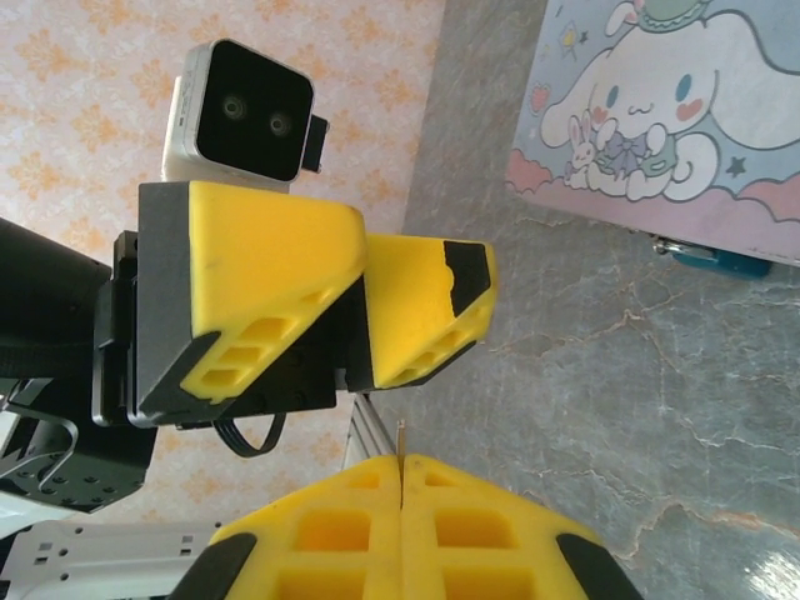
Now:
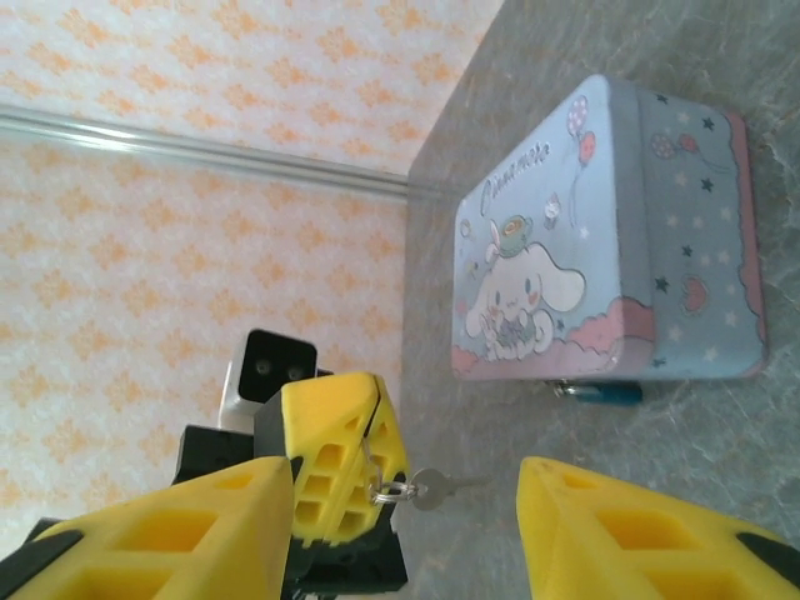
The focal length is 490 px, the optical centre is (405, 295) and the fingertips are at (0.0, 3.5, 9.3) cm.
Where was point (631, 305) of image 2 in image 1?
out of view
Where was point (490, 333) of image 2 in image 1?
[584, 147]
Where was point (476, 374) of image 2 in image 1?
[544, 198]
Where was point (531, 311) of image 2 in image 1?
[678, 132]
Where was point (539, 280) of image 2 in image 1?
[714, 82]
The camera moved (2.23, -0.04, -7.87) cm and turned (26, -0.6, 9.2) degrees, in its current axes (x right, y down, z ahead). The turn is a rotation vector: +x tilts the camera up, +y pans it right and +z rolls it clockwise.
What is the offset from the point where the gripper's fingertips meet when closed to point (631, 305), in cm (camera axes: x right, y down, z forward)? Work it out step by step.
Match in image 1: out of view, so can't triangulate
Depth ≈ 18.2 cm
Right of the camera = (x - centre x) · depth / focal length = (631 - 405) · 18.2 / 490 = 8.4 cm
Down from the camera = (y - centre y) · depth / focal length = (305 - 295) · 18.2 / 490 = 0.4 cm
Offset = (right, down, depth) - fingertips = (8.4, 0.4, 18.2) - (0.0, 3.5, 9.3) = (8.4, -3.1, 8.9) cm
If I closed now, would that point be between the fingertips? no
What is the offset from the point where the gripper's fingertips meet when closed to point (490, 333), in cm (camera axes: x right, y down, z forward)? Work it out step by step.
Match in image 1: (584, 147)
Lens distortion: small
With the camera's turn undone = (584, 147) rotated by (-26, 0.6, -9.2) degrees = (575, 347)
Parallax in x = 575 - 490 = 85 px
Pixels from centre = 575 - 405 = 170 px
Depth = (focal length · move right - pixels from centre · move ahead) / parallax = (490 · 2.23 - 170 · (-7.87)) / 85 = (1092.7 - (-1337.9)) / 85 = 2430.6 / 85 = 28.6 cm
Right of the camera = (x - centre x) · depth / focal length = (490 - 405) · 28.6 / 490 = 5.0 cm
Down from the camera = (y - centre y) · depth / focal length = (333 - 295) · 28.6 / 490 = 2.2 cm
Offset = (right, down, depth) - fingertips = (5.0, 2.2, 28.6) - (0.0, 3.5, 9.3) = (5.0, -1.3, 19.3) cm
If I closed now, would that point be between the fingertips? no
